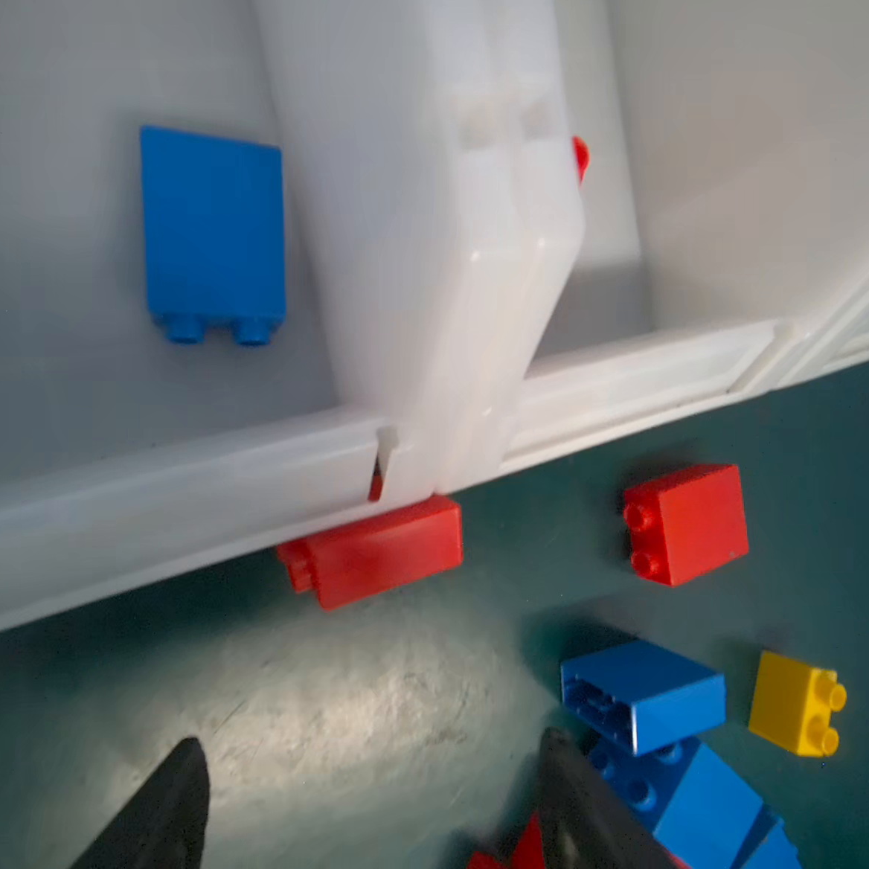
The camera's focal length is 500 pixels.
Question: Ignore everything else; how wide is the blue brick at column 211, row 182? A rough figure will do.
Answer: Around 0.03 meters

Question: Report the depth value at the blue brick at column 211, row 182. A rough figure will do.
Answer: Around 0.12 meters

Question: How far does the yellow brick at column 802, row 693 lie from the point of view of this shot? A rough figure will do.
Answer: Around 0.20 meters

